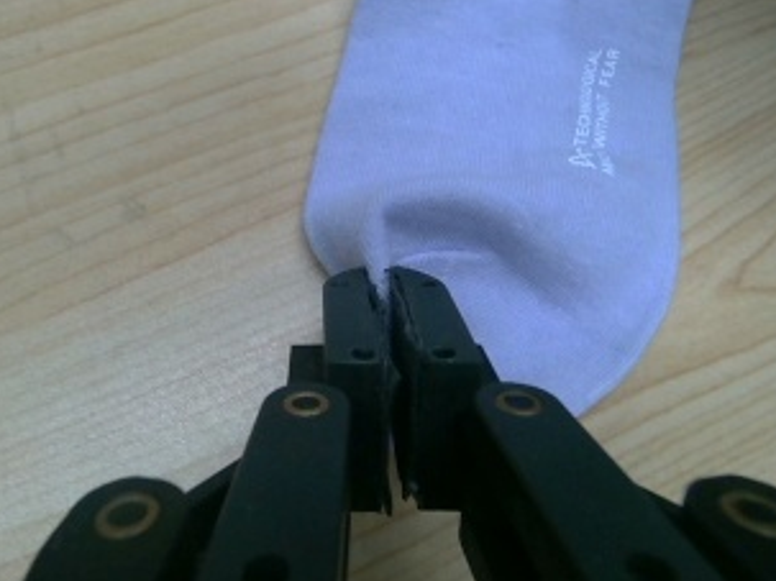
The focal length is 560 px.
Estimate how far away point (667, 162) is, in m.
0.130
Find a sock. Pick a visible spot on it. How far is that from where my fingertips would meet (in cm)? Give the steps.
Where the fingertips would meet: pixel (370, 321), depth: about 11.4 cm
Sock: pixel (493, 177), depth: about 10.5 cm
Forward = object depth - fingertip depth = 10.5 - 11.4 = -0.9 cm
Right of the fingertips: about 2.3 cm
Down from the fingertips: about -2.8 cm
Straight-line distance = sqrt(forward^2 + right^2 + down^2) = sqrt((-0.9)^2 + 2.3^2 + (-2.8)^2) = 3.7 cm
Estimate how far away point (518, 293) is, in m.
0.101
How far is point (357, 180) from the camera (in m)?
0.109
